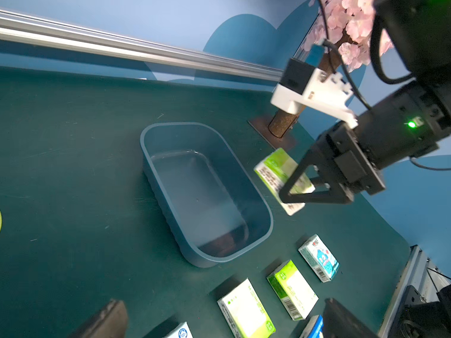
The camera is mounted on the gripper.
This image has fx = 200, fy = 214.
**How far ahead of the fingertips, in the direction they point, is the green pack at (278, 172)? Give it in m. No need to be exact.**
Roughly 0.15 metres.

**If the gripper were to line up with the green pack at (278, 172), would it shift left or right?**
Right.

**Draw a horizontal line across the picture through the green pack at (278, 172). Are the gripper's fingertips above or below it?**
Below.

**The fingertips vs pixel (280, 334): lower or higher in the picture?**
Higher.

